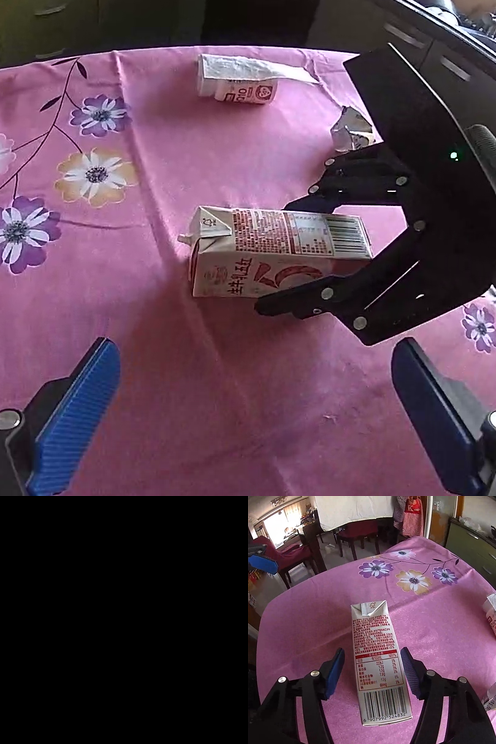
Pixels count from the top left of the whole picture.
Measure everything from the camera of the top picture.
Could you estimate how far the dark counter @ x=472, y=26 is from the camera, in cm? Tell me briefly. The dark counter @ x=472, y=26 is at a depth of 91.8 centimeters.
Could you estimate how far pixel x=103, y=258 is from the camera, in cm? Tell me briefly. Pixel x=103, y=258 is at a depth of 24.7 centimeters.
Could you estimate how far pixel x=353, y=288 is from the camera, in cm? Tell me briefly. Pixel x=353, y=288 is at a depth of 19.1 centimeters.
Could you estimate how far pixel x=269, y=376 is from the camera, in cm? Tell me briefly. Pixel x=269, y=376 is at a depth of 22.2 centimeters.
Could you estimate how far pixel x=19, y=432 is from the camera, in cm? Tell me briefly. Pixel x=19, y=432 is at a depth of 6.8 centimeters.
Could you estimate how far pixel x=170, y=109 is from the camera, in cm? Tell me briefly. Pixel x=170, y=109 is at a depth of 36.3 centimeters.
